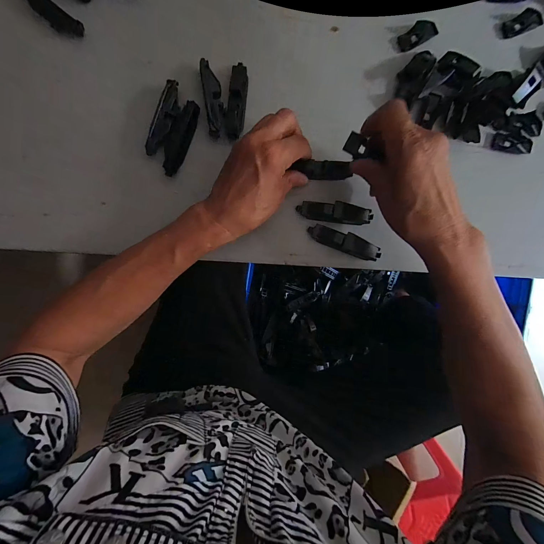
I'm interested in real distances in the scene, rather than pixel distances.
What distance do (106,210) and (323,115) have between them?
270mm

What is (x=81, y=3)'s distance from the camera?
0.977ft

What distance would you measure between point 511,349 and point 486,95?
0.886ft

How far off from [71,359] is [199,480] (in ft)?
0.536

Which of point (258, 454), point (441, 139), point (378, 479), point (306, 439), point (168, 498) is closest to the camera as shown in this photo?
point (168, 498)

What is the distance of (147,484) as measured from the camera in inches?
7.17

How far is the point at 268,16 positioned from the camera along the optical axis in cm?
30.5

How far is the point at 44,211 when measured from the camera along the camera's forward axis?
1.001 feet

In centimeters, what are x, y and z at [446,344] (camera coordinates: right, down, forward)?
(17.2, 7.2, 26.5)

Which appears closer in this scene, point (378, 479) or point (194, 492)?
point (194, 492)

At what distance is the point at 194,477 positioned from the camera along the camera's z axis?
0.197 metres

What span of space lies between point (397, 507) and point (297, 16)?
76.2cm

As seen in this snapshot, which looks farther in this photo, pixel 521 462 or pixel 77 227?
pixel 77 227

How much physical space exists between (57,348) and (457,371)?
1.192ft

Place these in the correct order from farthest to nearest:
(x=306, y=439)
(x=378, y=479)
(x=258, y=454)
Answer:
(x=378, y=479) > (x=306, y=439) > (x=258, y=454)

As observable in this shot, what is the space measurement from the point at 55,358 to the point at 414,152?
344 millimetres

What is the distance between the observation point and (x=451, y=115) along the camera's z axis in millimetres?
295

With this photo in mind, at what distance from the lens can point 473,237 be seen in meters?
0.224

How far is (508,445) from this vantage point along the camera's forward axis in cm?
22.5

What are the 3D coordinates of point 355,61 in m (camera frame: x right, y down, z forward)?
(0.094, -0.236, 0.303)

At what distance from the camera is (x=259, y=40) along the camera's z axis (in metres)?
0.304

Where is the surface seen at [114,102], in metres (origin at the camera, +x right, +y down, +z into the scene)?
(-0.174, -0.187, 0.297)

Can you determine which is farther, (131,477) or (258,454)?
(258,454)
